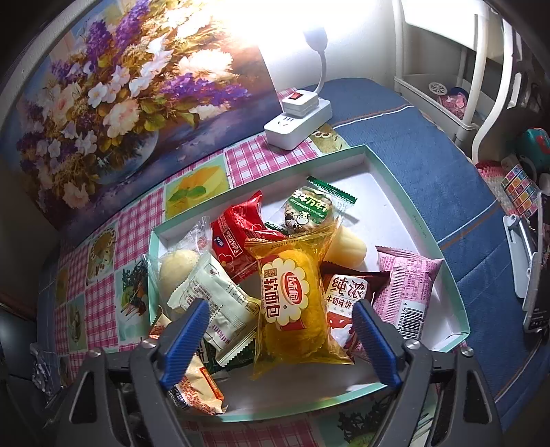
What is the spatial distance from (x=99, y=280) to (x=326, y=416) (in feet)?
1.322

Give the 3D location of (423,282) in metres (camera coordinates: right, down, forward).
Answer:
(0.110, 0.030, 0.130)

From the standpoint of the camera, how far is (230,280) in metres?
0.168

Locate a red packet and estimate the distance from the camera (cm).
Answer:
(237, 237), 18.3 cm

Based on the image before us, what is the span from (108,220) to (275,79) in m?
0.459

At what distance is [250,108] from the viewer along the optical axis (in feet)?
0.917

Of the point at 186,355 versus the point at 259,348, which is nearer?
the point at 186,355

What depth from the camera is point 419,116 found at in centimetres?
25.7

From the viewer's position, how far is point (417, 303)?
12.5 cm

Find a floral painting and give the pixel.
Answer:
(120, 96)

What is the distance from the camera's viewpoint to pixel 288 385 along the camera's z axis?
0.159m

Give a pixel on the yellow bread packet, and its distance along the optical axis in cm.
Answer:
(292, 292), 12.3 cm

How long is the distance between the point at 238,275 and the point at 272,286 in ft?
0.201

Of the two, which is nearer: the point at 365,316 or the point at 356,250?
the point at 365,316

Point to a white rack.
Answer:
(464, 69)

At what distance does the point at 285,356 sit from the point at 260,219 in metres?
0.128

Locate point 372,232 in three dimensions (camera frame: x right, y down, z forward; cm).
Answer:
(9.6, -1.0, 20.0)

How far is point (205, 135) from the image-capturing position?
0.294 m

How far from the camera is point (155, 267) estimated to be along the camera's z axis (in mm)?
224

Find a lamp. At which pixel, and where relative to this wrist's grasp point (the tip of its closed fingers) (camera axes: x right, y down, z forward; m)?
(299, 127), offset (0.027, -0.193, 0.129)

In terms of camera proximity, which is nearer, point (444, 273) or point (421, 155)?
point (444, 273)

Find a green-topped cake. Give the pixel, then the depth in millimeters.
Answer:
[308,213], 200 millimeters

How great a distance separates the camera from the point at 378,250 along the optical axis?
0.179 m
